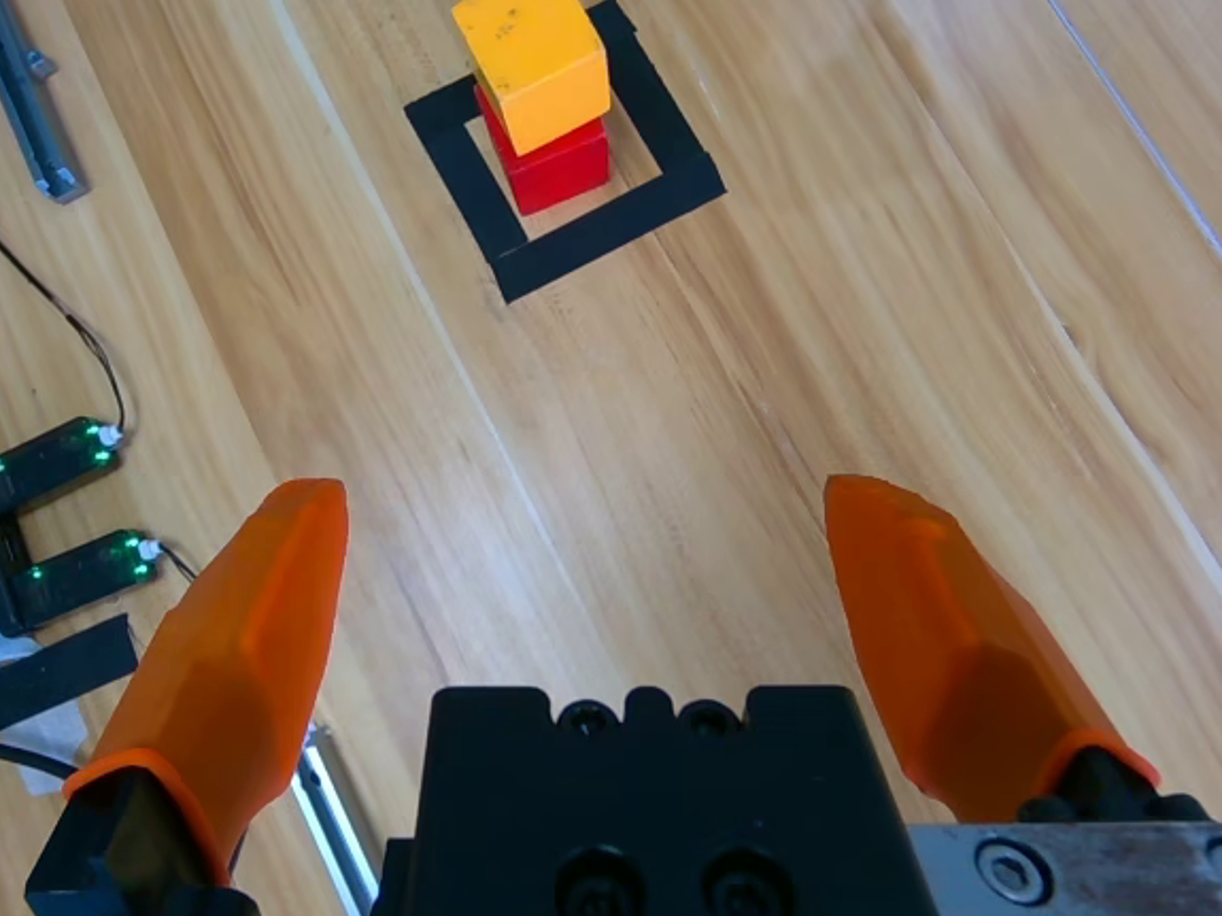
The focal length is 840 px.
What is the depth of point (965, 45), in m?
0.341
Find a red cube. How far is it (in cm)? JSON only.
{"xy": [566, 166], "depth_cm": 32.2}
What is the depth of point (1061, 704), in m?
0.092
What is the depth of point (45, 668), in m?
0.345
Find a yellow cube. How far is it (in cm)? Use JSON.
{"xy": [528, 32], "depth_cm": 27.5}
